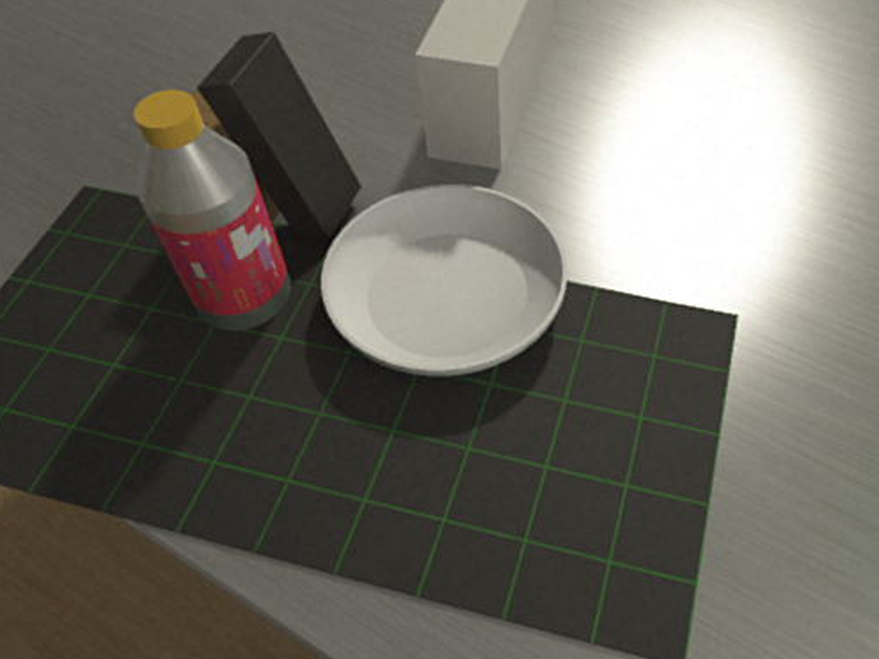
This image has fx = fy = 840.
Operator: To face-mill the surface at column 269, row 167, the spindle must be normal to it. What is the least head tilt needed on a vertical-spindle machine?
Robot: 90°
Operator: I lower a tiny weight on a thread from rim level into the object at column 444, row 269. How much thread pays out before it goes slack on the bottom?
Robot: 2.2 centimetres
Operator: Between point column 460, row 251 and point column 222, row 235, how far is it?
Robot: 15.5 centimetres
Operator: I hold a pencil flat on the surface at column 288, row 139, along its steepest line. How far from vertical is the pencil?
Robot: 18°
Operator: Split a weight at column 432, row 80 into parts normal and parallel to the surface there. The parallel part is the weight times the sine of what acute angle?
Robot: 90°
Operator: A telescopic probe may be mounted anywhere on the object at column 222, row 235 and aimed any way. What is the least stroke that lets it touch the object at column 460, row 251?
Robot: 2.6 centimetres
